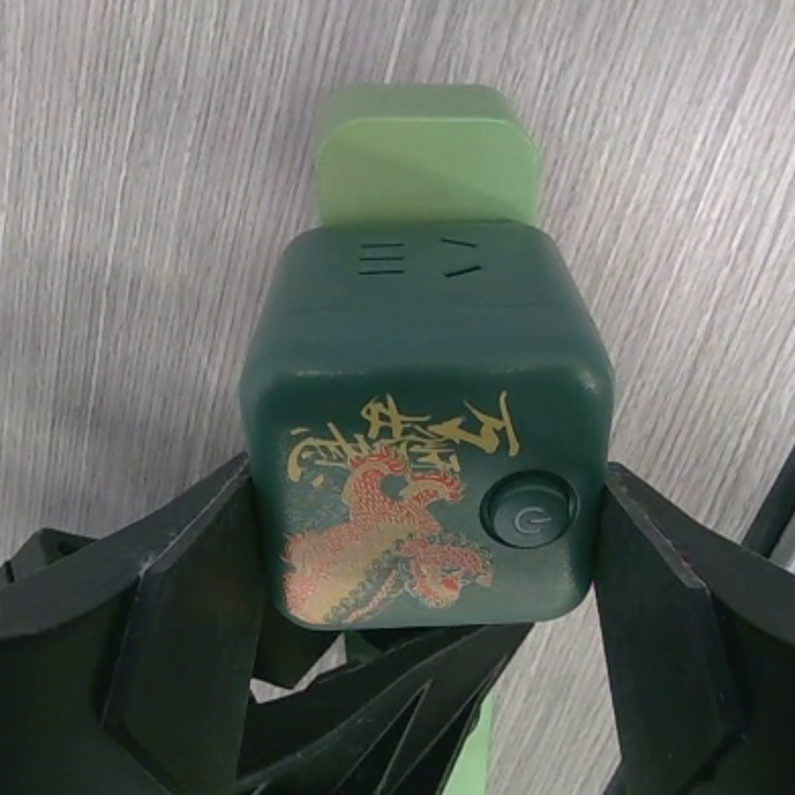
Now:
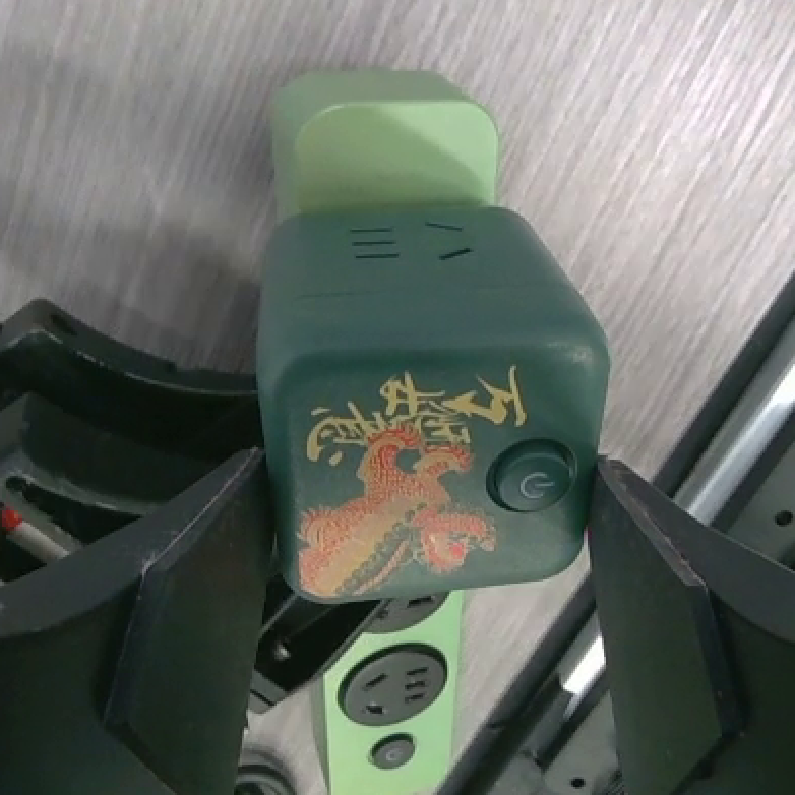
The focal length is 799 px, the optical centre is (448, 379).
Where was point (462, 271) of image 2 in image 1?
moved
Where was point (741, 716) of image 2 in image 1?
on the gripper
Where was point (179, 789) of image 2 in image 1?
on the gripper
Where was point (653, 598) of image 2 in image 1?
on the gripper
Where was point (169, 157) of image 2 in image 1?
[217, 334]
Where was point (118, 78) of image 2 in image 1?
[164, 272]
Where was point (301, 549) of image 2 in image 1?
moved
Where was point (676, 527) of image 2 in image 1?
on the gripper
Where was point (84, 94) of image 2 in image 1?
[137, 289]
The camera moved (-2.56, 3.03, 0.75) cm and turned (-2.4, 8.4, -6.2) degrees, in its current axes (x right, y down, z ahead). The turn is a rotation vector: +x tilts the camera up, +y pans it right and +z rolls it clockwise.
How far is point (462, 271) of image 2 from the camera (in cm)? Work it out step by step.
Match in image 1: it moved, so can't triangulate
Depth by eye ≈ 13.9 cm
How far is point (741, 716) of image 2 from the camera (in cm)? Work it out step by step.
Match in image 1: it moves with the camera, so can't triangulate
Depth by eye ≈ 6.6 cm
